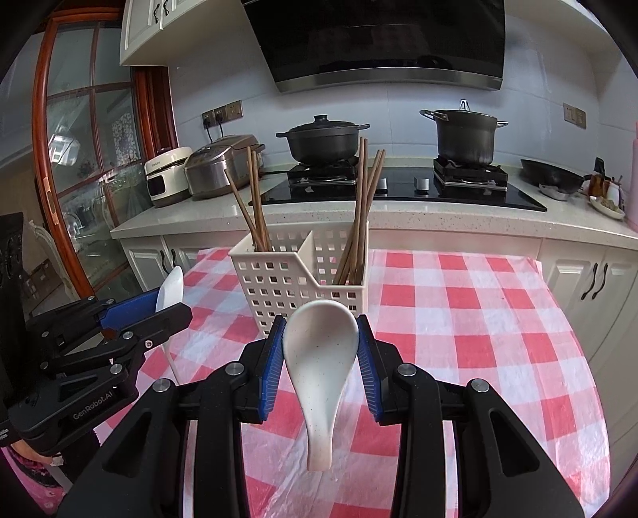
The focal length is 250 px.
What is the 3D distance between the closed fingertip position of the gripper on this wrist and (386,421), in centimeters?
6.8

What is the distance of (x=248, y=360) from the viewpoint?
8.7cm

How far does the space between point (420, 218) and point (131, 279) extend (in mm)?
1853

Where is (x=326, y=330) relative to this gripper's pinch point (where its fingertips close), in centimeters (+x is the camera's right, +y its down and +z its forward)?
(0.2, -0.6, -2.0)

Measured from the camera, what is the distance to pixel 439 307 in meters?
0.35

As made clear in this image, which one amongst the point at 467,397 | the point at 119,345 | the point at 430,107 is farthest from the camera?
the point at 430,107

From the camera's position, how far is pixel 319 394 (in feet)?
0.34

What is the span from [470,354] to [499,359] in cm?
4.5

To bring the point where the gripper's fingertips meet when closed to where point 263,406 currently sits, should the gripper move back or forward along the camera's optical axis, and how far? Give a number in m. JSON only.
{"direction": "back", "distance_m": 0.062}

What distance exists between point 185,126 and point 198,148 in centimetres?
17.6

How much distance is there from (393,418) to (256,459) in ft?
0.69

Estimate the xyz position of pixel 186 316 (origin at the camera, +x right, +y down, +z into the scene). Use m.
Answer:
(-0.089, 0.035, 0.143)

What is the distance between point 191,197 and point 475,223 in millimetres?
1074

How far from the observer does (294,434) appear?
21.1 centimetres

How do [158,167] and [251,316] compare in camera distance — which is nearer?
[251,316]

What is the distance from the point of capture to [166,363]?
1.002 ft

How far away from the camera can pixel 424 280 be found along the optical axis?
0.41 m

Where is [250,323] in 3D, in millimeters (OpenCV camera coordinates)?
(-112, 96, 374)

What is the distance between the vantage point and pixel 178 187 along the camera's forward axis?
35.84 inches

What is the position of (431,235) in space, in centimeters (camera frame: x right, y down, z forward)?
(23.3, -5.8, 47.8)

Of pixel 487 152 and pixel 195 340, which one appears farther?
pixel 487 152

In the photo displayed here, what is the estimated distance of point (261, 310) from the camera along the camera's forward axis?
0.30 metres

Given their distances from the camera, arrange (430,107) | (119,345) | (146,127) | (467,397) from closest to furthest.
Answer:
(467,397) → (119,345) → (430,107) → (146,127)

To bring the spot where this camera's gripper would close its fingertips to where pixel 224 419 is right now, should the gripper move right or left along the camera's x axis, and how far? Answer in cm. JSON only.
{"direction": "left", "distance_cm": 2.8}

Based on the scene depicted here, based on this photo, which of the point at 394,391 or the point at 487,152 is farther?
the point at 487,152

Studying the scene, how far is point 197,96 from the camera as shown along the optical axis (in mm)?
976

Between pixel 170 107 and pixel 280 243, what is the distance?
1382 mm
